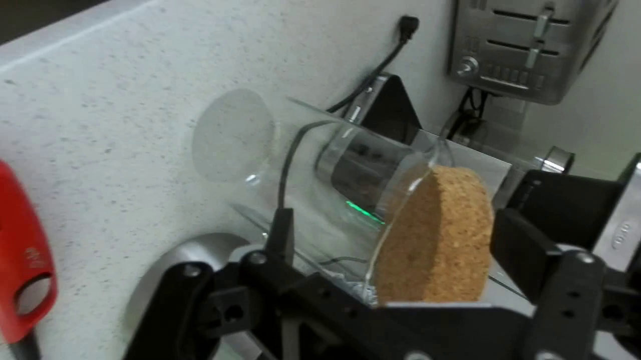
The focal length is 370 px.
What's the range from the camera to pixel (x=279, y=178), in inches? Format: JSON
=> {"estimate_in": 15.8}
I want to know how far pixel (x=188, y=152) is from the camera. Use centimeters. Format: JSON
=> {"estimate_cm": 32.4}
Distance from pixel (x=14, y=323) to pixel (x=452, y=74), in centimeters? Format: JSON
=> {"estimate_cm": 66.7}
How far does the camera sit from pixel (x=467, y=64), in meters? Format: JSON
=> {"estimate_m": 0.626}
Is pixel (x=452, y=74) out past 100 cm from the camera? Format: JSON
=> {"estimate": false}
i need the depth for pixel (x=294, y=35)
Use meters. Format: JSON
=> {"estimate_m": 0.363}
